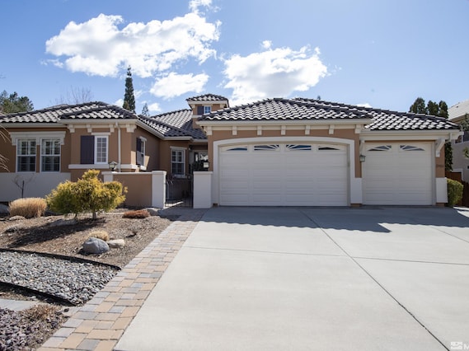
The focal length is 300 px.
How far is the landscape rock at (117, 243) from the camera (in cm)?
598.8
